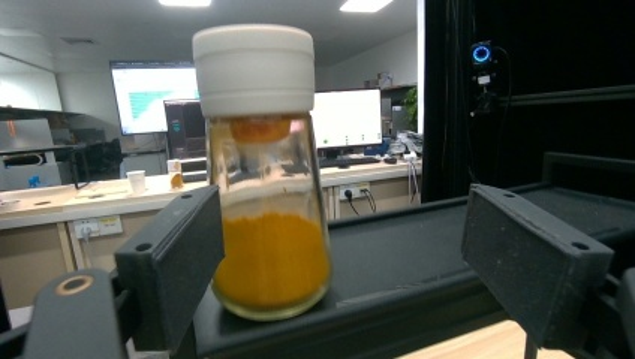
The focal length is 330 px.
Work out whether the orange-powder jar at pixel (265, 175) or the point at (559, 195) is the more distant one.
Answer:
the point at (559, 195)
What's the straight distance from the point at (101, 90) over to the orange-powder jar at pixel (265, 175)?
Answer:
595.7 cm
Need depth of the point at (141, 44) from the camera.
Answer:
476.3 cm
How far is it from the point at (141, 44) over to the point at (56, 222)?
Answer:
448.8 cm
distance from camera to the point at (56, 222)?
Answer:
118.9 cm
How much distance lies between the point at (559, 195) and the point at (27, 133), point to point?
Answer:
465.3 cm
